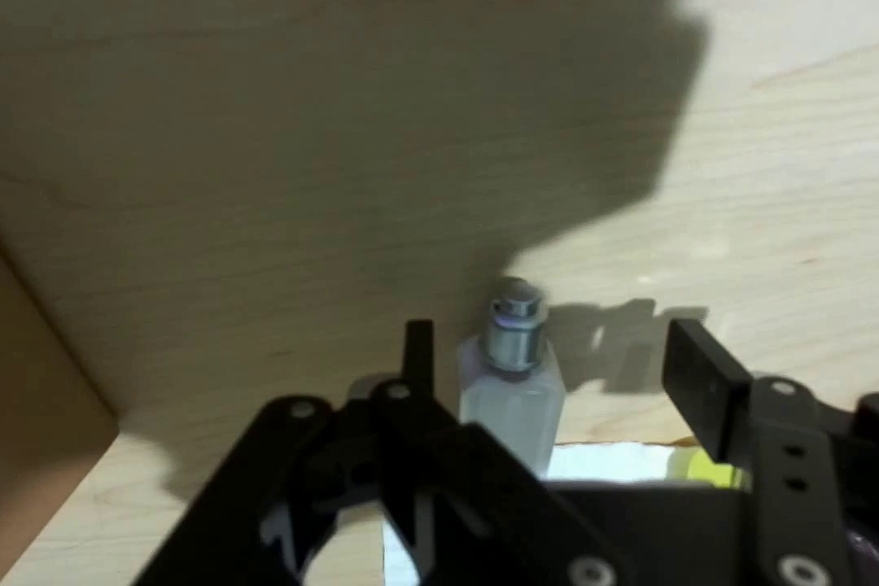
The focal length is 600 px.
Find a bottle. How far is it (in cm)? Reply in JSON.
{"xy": [513, 389], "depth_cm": 17.0}
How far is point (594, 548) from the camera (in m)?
0.073
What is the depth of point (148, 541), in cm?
24.8
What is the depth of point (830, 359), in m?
0.201
